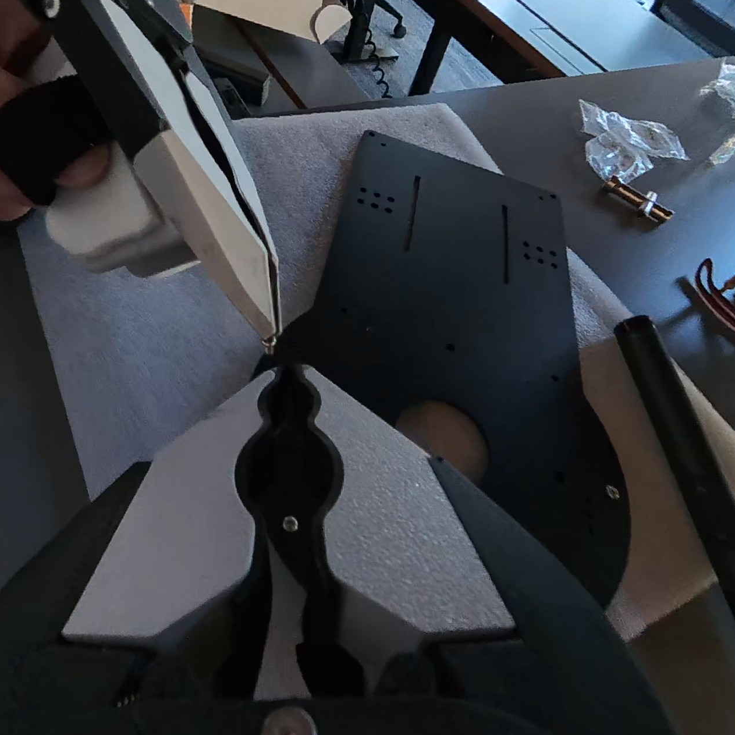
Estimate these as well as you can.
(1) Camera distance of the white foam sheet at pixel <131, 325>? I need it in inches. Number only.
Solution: 7.3
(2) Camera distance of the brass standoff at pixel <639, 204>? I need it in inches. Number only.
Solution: 13.9
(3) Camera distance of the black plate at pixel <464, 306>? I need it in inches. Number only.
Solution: 9.5
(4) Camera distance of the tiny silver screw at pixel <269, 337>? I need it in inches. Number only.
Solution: 6.1
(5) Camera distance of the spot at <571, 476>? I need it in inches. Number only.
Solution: 8.0
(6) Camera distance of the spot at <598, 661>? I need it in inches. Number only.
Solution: 2.5
